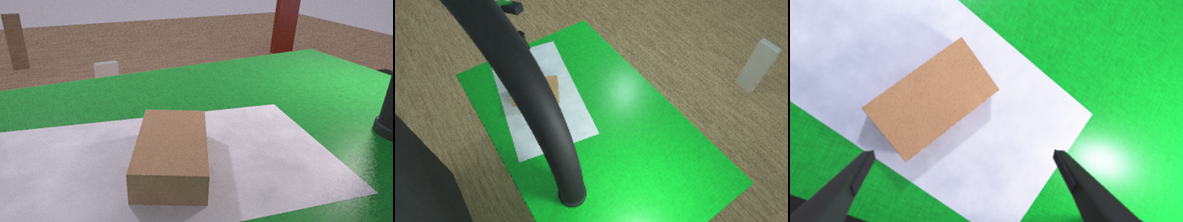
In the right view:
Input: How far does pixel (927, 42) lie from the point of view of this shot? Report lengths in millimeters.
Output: Approx. 366 millimeters
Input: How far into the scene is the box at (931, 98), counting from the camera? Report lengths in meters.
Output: Approx. 0.326 meters
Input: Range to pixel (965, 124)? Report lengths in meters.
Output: Approx. 0.389 meters
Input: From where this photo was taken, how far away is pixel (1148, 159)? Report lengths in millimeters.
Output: Approx. 489 millimeters
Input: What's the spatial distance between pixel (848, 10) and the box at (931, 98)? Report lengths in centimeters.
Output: Approx. 20.0 centimeters
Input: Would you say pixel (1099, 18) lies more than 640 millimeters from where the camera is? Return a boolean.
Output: False
